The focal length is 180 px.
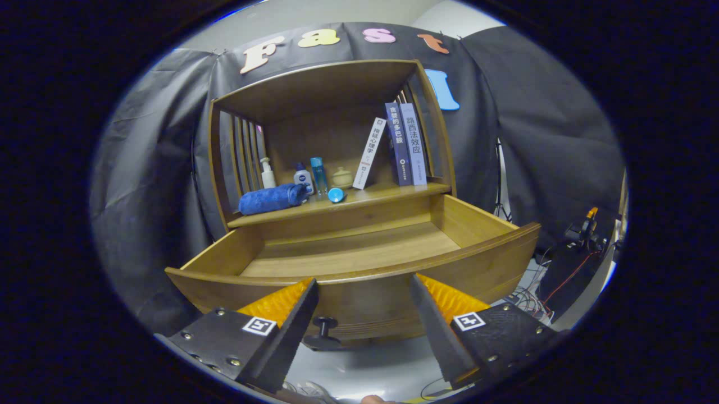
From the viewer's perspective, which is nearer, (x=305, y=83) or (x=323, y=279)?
(x=323, y=279)

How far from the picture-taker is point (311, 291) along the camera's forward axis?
0.398ft

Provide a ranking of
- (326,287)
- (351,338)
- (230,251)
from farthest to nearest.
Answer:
(230,251) > (351,338) > (326,287)

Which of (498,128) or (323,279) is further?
(498,128)

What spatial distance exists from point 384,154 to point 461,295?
25.22 inches

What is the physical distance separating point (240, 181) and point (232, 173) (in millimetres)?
331

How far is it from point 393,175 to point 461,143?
19.13 inches

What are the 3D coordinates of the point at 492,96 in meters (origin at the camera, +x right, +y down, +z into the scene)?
(0.828, -0.841, 0.730)

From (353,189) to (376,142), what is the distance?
0.598 ft

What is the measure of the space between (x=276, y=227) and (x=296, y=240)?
70 millimetres

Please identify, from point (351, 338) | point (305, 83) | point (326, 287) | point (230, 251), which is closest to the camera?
point (326, 287)

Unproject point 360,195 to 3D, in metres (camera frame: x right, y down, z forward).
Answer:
(-0.009, -0.038, 0.440)

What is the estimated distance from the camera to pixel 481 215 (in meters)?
0.259

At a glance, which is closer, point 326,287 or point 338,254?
point 326,287

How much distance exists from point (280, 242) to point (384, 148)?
0.515m

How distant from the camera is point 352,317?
0.152 m

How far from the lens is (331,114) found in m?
0.631

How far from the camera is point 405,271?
14.1 cm

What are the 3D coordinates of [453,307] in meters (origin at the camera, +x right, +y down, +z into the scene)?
(0.052, 0.066, 0.083)

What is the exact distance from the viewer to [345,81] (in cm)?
39.6

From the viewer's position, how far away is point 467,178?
822 millimetres

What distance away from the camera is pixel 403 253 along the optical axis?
36.3 centimetres

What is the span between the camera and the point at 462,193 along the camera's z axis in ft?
2.754
